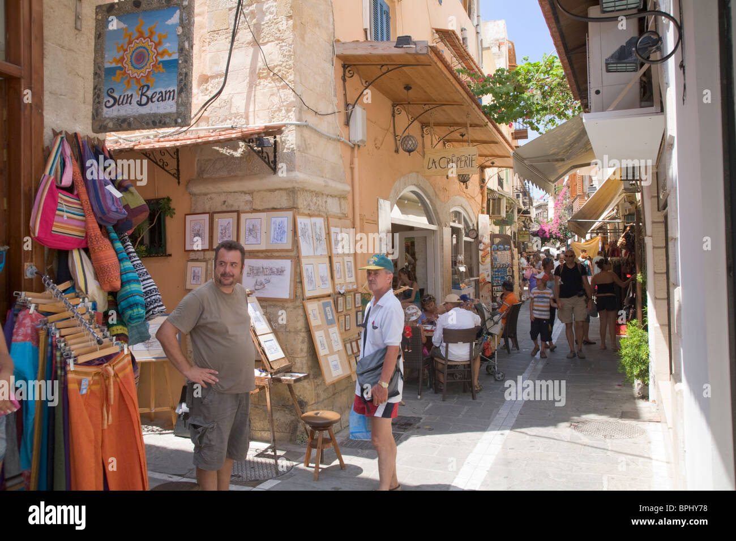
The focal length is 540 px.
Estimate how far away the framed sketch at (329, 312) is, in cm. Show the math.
Endpoints: (326, 300), (331, 325)
Real span ≈ 31.2 cm
Apparent span = √((331 - 326)² + (325 - 300)²) = 25 px
Depth = focal length × real span / apparent span = 540 × 31.2 / 25 = 673.9 cm
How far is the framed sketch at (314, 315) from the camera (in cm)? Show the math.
Endpoints: (311, 301), (316, 326)
Real span ≈ 30.0 cm
Apparent span = √((316 - 311)² + (326 - 301)²) = 25 px
Depth = focal length × real span / apparent span = 540 × 30.0 / 25 = 648.0 cm
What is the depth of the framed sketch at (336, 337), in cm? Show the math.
Endpoints: (332, 327), (338, 351)
Real span ≈ 30.2 cm
Apparent span = √((338 - 332)² + (351 - 327)²) = 25 px
Depth = focal length × real span / apparent span = 540 × 30.2 / 25 = 652.3 cm
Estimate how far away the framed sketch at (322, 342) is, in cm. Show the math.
Endpoints: (319, 330), (324, 355)
Real span ≈ 30.1 cm
Apparent span = √((324 - 319)² + (355 - 330)²) = 25 px
Depth = focal length × real span / apparent span = 540 × 30.1 / 25 = 650.2 cm
